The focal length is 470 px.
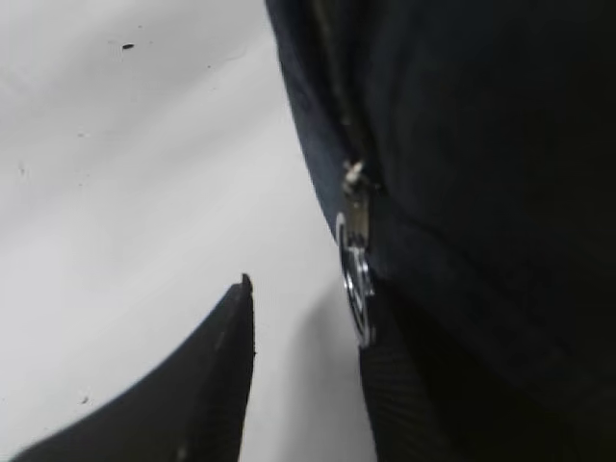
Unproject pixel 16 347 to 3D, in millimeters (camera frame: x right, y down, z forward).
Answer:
(-117, 54, 190)

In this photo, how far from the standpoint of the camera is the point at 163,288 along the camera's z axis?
19.0 centimetres

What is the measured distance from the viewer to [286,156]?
21.4 cm

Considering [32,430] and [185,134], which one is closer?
[32,430]

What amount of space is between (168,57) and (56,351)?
0.167m

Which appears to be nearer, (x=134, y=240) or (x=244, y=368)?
(x=244, y=368)

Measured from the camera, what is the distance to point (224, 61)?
25.8cm

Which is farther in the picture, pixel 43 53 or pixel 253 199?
pixel 43 53

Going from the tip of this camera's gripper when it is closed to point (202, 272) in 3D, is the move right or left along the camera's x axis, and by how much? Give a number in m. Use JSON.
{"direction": "left", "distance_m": 0.042}

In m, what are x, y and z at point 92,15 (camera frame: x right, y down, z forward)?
(-0.141, -0.128, 0.309)

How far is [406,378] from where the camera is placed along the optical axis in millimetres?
78

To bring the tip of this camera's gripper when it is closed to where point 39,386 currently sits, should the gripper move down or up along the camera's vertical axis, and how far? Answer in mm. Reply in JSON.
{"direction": "down", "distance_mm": 39}

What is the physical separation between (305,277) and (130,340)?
0.232 ft

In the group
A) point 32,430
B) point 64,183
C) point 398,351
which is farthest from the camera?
point 64,183

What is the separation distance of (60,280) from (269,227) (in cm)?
9.3

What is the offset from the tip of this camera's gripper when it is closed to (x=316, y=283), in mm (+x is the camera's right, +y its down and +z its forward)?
(3, 1, 56)

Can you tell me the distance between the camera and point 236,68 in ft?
0.830

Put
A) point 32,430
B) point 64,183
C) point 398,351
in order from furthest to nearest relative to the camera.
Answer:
point 64,183, point 32,430, point 398,351

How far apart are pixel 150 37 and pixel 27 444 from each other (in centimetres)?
22.0

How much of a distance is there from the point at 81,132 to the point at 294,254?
5.69 inches

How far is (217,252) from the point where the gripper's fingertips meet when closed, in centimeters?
8.2

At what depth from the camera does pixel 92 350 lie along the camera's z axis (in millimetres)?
182

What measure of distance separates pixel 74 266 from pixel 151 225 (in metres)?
0.037

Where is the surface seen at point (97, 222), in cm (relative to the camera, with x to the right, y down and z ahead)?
(-9.7, 0.4, 21.6)

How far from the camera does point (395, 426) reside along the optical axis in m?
0.087

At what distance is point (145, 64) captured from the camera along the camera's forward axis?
0.270 meters

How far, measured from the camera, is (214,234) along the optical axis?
0.199 m
